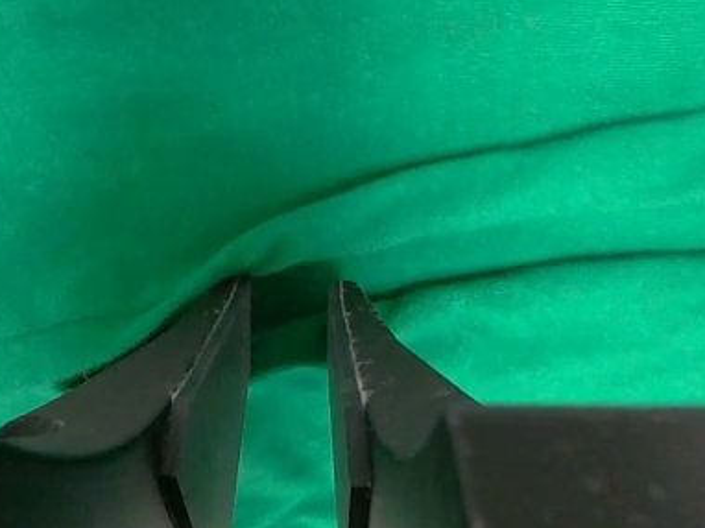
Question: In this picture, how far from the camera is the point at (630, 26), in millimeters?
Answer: 127 millimetres

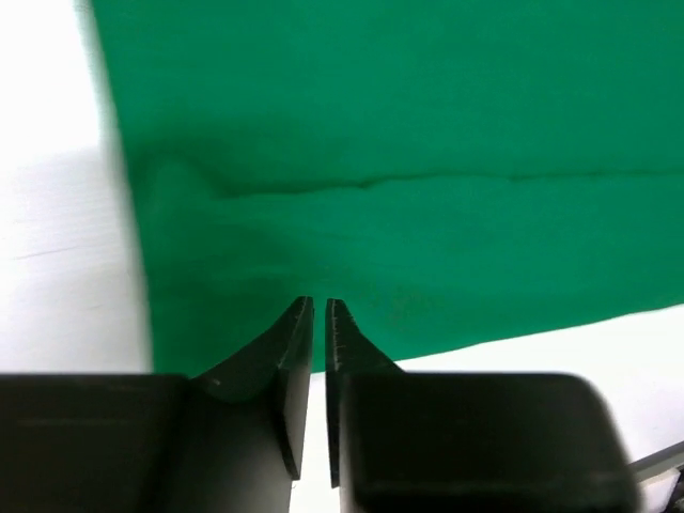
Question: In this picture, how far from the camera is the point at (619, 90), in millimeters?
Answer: 219 millimetres

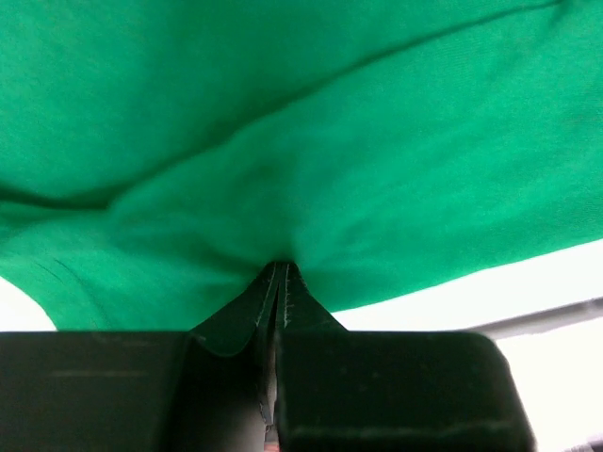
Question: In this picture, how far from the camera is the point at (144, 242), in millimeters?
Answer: 131 millimetres

